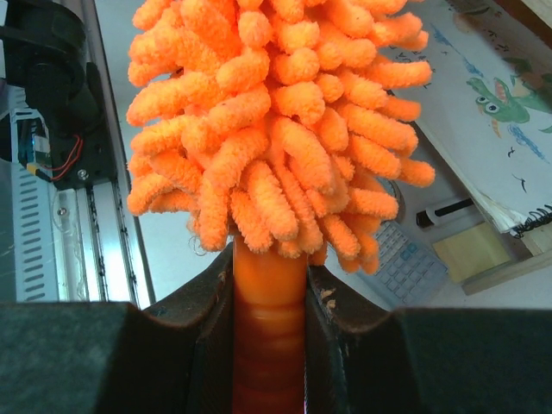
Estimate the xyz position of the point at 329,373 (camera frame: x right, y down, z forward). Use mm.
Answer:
(10, 31, 65)

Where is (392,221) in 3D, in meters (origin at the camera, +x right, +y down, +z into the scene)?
(0.140, 0.012, 0.404)

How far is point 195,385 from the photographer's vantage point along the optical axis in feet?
0.20

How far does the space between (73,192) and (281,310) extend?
39.1 centimetres

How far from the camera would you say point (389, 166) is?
3.80 inches

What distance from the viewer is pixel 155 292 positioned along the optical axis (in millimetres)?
365

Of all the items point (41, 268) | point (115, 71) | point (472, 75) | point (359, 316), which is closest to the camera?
point (359, 316)

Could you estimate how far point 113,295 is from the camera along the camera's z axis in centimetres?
36.1

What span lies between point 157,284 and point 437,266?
0.31m

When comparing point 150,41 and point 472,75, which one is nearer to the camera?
point 150,41

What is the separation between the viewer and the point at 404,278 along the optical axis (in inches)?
14.71

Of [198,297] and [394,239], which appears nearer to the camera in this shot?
[198,297]

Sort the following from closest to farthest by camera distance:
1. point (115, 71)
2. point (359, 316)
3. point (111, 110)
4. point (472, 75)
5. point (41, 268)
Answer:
point (359, 316), point (472, 75), point (41, 268), point (111, 110), point (115, 71)

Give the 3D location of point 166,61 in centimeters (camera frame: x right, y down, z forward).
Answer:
(-2.8, -3.9, 8.9)

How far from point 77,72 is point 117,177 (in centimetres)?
12.5

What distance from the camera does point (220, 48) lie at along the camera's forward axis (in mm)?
83

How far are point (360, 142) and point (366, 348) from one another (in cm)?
6.5

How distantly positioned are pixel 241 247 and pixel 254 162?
1.12 inches

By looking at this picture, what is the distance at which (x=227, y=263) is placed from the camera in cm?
11.6

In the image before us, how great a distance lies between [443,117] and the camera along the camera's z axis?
0.32 m

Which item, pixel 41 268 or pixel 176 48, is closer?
pixel 176 48

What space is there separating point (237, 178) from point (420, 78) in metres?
0.07

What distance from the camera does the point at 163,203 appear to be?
0.10 meters
